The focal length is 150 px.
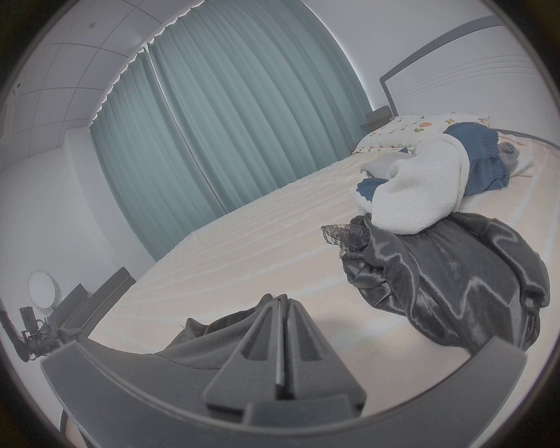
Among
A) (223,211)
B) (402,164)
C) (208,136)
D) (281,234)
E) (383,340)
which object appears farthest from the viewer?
(223,211)

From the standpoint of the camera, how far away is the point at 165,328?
229 millimetres

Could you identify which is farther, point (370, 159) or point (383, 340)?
point (370, 159)

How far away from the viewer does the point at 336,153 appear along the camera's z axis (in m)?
1.26

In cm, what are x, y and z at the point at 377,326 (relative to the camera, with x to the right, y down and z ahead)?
(9.0, 9.4, 10.7)

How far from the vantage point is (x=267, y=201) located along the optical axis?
0.83 meters

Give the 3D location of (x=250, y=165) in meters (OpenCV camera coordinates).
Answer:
(-0.264, -0.537, 1.327)

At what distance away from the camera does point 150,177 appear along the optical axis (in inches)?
55.48

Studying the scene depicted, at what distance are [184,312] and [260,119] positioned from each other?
1417 millimetres

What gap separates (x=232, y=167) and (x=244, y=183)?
0.619ft

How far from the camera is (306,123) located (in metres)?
1.16

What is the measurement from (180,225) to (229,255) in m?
1.64

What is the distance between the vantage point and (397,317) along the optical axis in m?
0.10

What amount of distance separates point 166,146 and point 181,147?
20.4 centimetres

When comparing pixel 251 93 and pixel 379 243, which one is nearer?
pixel 379 243

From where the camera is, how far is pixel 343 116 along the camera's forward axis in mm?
1125

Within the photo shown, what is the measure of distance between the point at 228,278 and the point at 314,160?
127.0cm

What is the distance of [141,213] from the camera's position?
160.8 centimetres

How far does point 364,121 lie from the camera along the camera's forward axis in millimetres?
1127

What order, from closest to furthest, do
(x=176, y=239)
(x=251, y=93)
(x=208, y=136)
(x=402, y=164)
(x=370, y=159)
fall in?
1. (x=402, y=164)
2. (x=370, y=159)
3. (x=251, y=93)
4. (x=208, y=136)
5. (x=176, y=239)

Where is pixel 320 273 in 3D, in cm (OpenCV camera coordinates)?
(5.8, 7.0, 20.5)

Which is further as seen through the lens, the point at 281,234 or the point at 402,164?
the point at 281,234

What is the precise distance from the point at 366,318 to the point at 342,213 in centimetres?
24.0
